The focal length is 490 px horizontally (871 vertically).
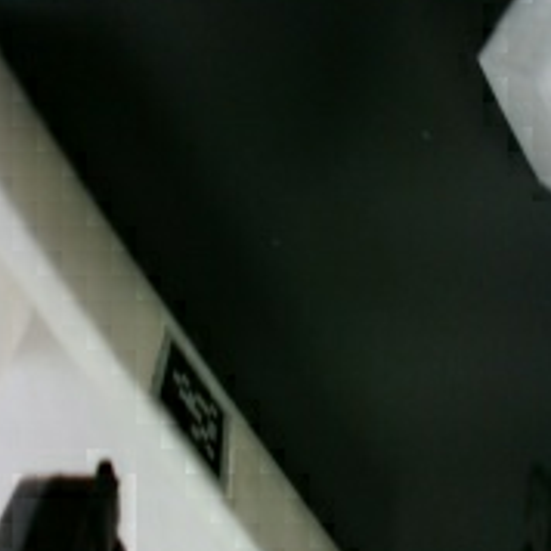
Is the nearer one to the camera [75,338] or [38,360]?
[75,338]

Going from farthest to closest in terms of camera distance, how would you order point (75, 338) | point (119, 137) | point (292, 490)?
point (292, 490) > point (119, 137) > point (75, 338)

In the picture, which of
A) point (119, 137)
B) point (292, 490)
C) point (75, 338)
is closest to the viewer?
point (75, 338)

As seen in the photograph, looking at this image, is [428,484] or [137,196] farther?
[428,484]

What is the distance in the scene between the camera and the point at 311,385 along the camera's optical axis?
150 millimetres

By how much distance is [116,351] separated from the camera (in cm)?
11.5

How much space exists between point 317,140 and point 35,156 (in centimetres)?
7.3

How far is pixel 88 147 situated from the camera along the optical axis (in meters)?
0.133

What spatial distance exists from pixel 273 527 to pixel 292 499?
17 millimetres

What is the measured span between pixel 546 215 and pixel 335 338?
0.067 m

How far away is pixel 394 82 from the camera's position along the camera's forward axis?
0.135 m

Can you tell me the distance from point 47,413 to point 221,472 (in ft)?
0.180

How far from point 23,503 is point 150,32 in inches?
3.01

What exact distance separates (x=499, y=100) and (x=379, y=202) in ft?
0.123

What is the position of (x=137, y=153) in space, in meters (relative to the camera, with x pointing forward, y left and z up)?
(0.134, 0.038, 0.019)

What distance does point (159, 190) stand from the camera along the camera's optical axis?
0.449 ft

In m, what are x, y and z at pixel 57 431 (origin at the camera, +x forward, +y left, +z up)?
(0.146, 0.064, -0.026)

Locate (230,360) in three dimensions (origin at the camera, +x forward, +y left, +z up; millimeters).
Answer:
(147, 13, -14)

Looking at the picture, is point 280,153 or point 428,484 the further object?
point 428,484

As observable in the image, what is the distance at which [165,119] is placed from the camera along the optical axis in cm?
13.3

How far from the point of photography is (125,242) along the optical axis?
0.139 m

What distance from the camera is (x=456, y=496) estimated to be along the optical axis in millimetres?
161

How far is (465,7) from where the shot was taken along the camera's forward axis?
0.434 ft
